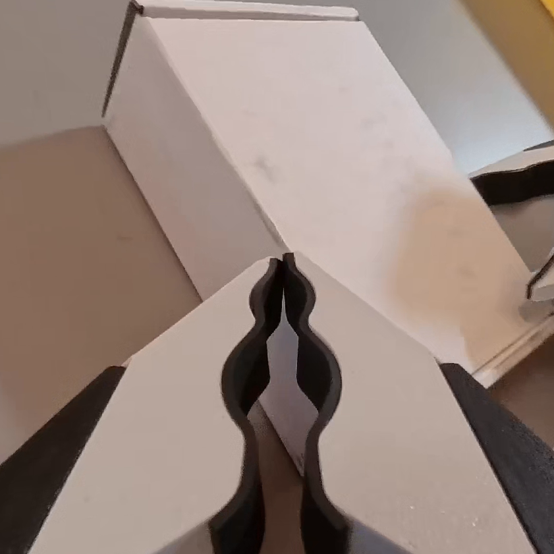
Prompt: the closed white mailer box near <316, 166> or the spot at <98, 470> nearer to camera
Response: The spot at <98, 470>.

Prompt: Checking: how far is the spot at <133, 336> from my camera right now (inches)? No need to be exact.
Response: 7 in.

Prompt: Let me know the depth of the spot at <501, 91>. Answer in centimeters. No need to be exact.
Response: 39 cm.

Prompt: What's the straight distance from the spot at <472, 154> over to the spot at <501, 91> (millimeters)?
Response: 87 mm.

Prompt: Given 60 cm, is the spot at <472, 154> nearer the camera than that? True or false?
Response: True.

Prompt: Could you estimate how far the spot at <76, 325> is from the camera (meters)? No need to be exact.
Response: 0.17 m.

